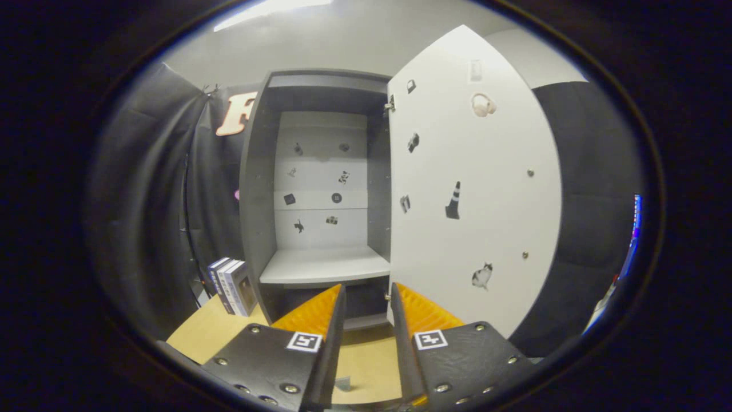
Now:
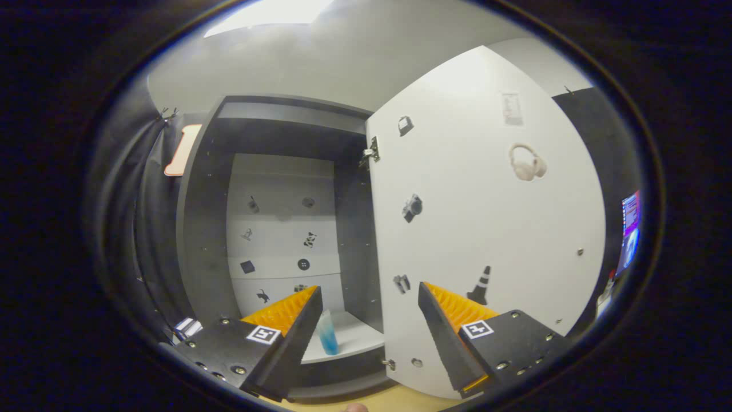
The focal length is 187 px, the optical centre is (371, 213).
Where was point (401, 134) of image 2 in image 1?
[408, 92]
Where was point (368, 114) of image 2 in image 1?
[388, 78]
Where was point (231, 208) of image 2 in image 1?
[279, 152]
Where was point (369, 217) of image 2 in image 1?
[389, 156]
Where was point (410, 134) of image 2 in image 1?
[414, 92]
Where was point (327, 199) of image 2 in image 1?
[360, 145]
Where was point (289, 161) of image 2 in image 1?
[329, 115]
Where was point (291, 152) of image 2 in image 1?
[330, 108]
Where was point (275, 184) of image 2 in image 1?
[316, 134]
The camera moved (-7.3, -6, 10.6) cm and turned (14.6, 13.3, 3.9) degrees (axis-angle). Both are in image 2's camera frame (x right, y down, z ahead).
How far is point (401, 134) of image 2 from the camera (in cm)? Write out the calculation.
In image 1: (408, 92)
Lens distortion: too large to triangulate
Depth: about 31.0 cm
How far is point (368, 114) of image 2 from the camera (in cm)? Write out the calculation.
In image 1: (388, 78)
Lens distortion: too large to triangulate
Depth: about 40.7 cm
